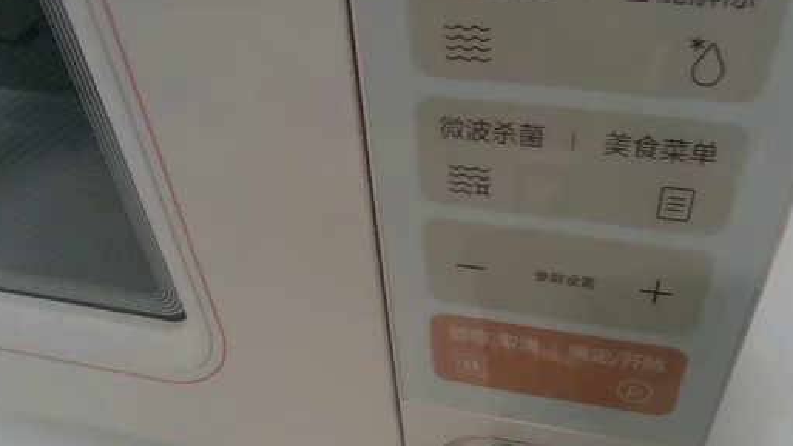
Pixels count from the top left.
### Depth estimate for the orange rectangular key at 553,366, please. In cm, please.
14.2 cm.

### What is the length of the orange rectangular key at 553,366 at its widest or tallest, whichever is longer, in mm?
58 mm.

